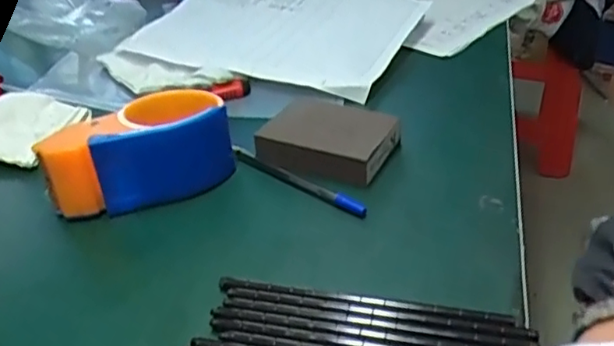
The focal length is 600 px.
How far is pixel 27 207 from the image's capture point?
466 millimetres

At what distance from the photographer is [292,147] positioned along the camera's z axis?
1.528ft

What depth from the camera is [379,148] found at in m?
0.46

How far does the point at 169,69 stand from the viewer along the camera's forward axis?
628 millimetres

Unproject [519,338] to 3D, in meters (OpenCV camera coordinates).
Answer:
(0.112, 0.087, 0.317)

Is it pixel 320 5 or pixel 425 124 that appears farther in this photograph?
pixel 320 5

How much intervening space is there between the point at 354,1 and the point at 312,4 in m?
0.05

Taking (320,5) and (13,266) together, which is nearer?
(13,266)

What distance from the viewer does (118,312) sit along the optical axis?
14.60 inches

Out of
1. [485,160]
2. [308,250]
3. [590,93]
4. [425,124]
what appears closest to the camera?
[308,250]

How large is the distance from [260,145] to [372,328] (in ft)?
0.65

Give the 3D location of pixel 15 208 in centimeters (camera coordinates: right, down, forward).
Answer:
(-22.6, 2.7, 46.7)

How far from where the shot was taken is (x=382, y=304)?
344 millimetres

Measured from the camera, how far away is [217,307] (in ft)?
1.16

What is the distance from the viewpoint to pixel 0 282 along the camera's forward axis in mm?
404

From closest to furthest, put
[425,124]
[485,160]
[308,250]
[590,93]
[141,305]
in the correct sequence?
[141,305] → [308,250] → [485,160] → [425,124] → [590,93]

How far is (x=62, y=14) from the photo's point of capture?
2.738 feet

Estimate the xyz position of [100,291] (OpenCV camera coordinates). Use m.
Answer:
(-0.133, 0.077, 0.388)

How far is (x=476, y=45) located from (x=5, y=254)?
510 mm

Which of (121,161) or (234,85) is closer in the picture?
(121,161)

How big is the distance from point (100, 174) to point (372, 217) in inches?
7.63

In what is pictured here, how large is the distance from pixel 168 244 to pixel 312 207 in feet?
0.34

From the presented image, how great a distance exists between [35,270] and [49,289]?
25 millimetres
